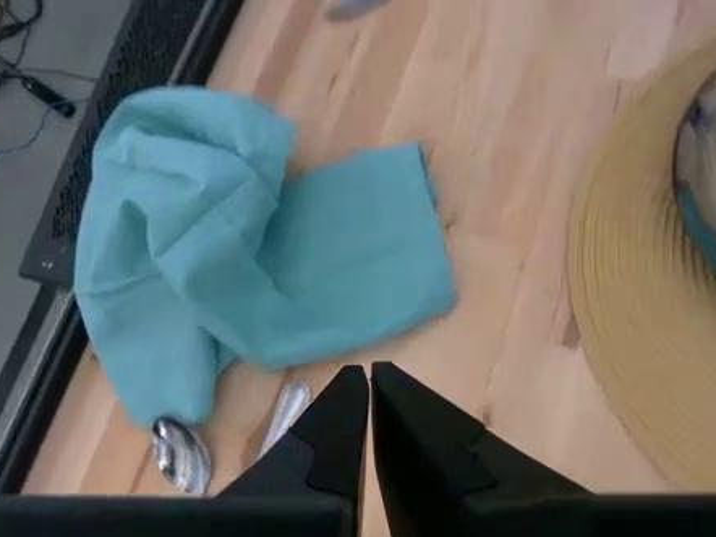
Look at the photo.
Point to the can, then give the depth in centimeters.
no can in view

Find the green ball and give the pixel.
not in frame

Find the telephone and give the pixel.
no telephone in this image

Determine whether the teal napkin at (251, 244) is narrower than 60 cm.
yes

